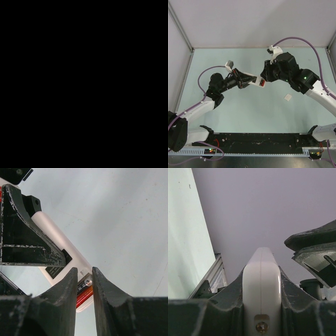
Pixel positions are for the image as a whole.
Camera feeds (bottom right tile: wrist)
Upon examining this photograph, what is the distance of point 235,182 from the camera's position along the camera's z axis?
2.342 feet

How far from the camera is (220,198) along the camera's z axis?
29.22 inches

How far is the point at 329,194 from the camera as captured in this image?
68.7cm

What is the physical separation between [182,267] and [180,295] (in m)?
0.078

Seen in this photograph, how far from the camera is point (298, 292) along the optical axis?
0.284ft

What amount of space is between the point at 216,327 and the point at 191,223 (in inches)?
24.11

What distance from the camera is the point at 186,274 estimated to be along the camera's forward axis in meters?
0.545

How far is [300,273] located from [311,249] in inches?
27.20

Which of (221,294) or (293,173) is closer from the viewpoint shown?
(221,294)

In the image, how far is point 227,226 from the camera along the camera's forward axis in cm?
78.4

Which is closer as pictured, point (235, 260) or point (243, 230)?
point (243, 230)

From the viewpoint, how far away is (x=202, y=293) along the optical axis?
590 millimetres

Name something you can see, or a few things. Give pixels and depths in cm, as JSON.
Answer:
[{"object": "remote", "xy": [261, 271], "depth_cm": 7.4}]

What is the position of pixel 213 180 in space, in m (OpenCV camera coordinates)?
(-0.155, -0.291, 0.720)

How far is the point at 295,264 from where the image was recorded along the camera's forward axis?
2.675 feet

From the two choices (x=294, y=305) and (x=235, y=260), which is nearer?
(x=294, y=305)

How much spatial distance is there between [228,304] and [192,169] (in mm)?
721

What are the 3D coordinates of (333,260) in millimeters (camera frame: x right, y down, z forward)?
(93, 10, 193)
